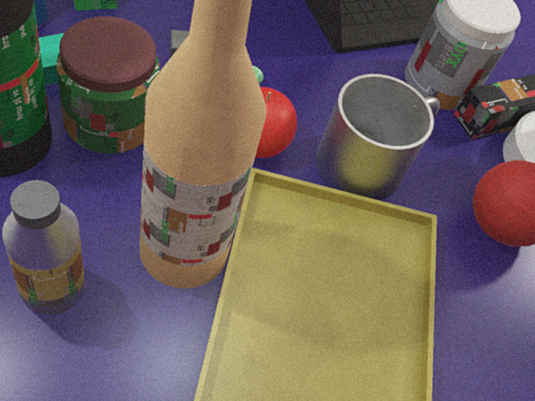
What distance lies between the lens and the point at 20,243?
42.6 cm

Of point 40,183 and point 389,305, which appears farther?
point 389,305

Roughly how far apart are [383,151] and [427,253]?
108mm

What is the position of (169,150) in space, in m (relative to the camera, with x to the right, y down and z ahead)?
(-0.060, -0.030, 0.394)

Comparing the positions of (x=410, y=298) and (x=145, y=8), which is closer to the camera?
(x=410, y=298)

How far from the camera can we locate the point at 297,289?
1.811 feet

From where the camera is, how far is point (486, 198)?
588 mm

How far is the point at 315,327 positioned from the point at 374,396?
0.233ft

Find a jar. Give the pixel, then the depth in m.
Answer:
(461, 48), 0.639 m

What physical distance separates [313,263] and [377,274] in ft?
0.19

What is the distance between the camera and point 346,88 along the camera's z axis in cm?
58.8

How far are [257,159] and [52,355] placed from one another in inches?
10.24

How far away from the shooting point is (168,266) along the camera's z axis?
508mm

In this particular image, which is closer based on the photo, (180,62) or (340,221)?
(180,62)

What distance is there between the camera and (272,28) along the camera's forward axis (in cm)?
73.8

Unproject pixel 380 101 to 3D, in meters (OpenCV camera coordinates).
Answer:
(0.111, -0.097, 0.628)

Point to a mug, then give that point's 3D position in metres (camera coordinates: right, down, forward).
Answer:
(381,122), at (0.115, -0.079, 0.649)

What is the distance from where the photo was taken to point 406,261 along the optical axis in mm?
589

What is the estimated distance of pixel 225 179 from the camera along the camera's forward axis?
1.363 feet
